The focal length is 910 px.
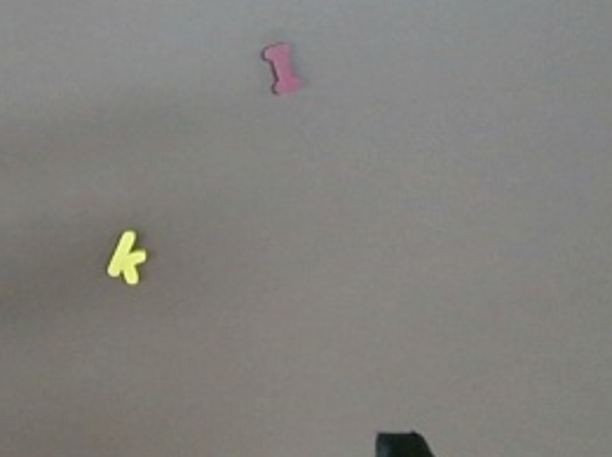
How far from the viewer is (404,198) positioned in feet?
2.063

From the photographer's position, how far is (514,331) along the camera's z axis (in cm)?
66.2

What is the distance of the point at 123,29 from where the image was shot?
0.577 m

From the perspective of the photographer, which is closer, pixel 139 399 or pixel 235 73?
pixel 235 73

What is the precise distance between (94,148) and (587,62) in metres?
0.330

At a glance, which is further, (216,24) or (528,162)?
(528,162)

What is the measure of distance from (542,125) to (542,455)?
0.235 metres

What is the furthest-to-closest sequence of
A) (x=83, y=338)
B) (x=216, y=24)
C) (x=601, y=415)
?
(x=601, y=415) → (x=83, y=338) → (x=216, y=24)

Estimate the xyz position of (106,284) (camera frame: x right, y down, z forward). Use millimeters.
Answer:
(-137, 39, 620)

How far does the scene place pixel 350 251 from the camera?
2.079 ft

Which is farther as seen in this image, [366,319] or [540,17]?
[366,319]

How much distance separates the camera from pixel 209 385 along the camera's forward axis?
2.123 ft

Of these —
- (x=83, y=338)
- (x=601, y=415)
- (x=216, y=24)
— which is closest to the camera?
(x=216, y=24)

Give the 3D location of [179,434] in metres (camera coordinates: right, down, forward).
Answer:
(-0.090, 0.145, 0.654)

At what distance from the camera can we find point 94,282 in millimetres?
619

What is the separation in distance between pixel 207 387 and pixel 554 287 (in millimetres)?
248

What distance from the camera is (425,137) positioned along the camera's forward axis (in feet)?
2.033

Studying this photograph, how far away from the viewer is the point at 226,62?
59.1 cm

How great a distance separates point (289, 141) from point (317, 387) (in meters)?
0.175

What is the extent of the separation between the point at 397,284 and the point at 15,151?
0.275 m

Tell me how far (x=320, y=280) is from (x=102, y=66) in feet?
0.680

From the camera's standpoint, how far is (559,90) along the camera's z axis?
0.622 metres

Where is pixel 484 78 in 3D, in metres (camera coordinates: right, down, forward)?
(0.116, -0.100, 0.614)
